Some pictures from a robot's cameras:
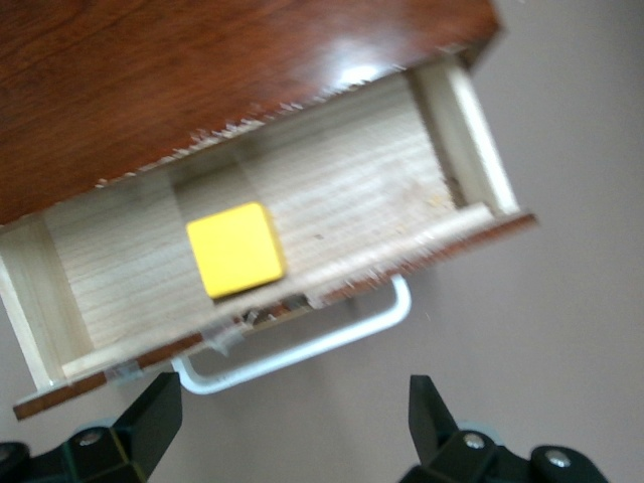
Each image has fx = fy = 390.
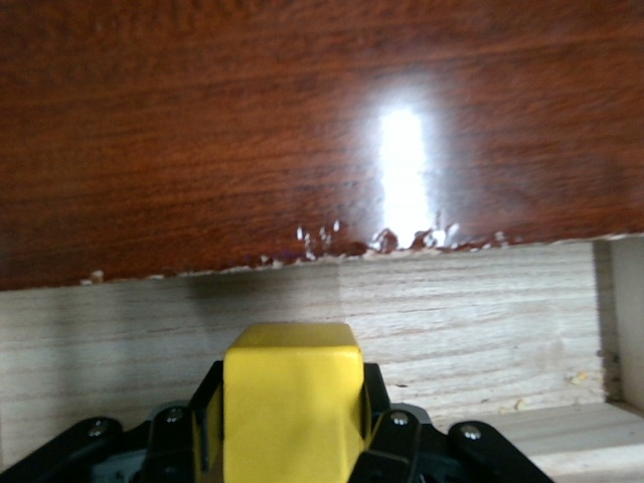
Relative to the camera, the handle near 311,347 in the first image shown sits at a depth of 26 cm.
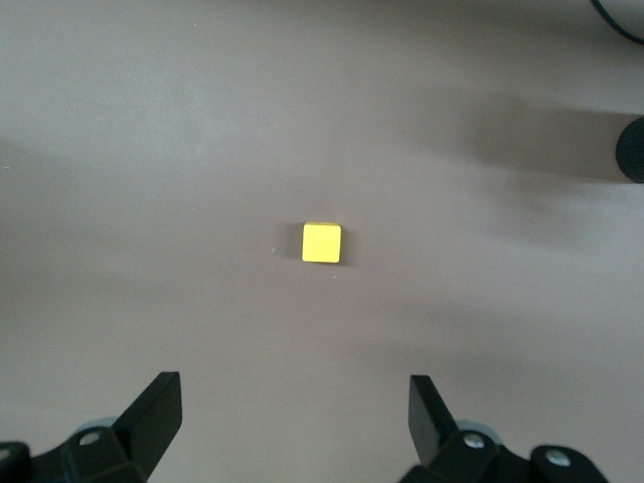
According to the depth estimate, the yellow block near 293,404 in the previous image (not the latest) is 13 cm from the camera.
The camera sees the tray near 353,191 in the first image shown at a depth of 29 cm.
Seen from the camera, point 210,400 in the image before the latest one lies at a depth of 13 cm.
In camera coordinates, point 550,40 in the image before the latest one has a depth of 11 cm.
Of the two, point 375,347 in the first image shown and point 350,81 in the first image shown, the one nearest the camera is point 350,81 in the first image shown.
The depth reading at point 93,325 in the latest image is 59 cm.
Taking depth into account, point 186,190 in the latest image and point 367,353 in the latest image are 36 cm apart.
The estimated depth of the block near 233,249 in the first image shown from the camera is 24 cm.
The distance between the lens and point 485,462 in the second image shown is 9 cm.
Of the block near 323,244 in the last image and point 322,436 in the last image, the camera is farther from point 322,436 in the last image.
